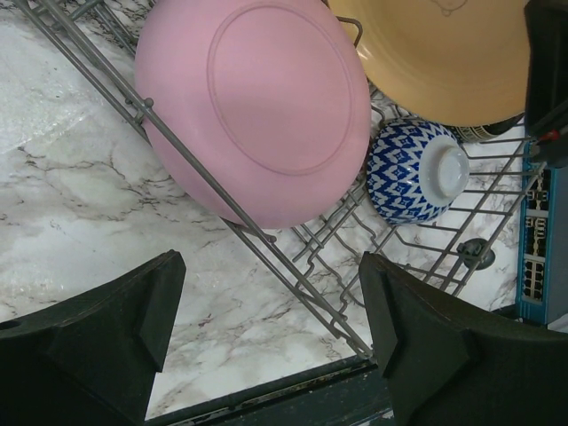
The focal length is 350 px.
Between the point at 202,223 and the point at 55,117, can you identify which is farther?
the point at 202,223

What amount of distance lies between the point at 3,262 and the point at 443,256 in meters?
0.362

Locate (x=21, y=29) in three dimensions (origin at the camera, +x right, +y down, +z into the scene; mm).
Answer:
(-168, -119, 219)

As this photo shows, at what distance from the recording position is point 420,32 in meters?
0.269

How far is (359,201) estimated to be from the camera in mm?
354

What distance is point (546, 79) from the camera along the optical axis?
7.56 inches

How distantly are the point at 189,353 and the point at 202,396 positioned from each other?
4.5 cm

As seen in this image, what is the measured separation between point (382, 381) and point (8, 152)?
42.9cm

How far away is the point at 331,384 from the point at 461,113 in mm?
303

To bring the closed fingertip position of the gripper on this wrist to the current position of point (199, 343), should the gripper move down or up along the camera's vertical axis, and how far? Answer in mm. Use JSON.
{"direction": "down", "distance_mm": 90}

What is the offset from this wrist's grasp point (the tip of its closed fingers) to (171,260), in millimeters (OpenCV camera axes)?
(-38, -2, -15)

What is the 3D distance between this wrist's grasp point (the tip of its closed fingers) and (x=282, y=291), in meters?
0.193

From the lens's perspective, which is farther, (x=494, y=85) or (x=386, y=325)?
(x=494, y=85)

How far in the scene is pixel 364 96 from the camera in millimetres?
291

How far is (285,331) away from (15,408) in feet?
0.971

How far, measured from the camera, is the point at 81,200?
246mm

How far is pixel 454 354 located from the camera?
2.71 inches

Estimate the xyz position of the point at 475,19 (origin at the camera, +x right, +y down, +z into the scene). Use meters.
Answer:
(0.127, -0.133, 0.231)

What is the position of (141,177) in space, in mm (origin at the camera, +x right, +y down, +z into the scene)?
(-110, -30, 263)

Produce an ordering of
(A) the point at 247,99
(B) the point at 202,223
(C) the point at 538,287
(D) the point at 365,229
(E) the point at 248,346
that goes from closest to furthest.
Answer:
1. (A) the point at 247,99
2. (B) the point at 202,223
3. (E) the point at 248,346
4. (D) the point at 365,229
5. (C) the point at 538,287

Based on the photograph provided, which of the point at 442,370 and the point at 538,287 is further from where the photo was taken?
the point at 538,287

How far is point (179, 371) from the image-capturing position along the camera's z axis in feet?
0.971

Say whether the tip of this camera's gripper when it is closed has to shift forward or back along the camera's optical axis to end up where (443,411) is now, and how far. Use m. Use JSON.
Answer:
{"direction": "back", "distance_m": 0.073}

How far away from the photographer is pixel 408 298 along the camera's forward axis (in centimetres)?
9.5

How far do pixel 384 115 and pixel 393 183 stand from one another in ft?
0.265

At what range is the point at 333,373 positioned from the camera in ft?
1.255

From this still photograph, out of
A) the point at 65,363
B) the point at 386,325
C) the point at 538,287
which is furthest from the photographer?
the point at 538,287
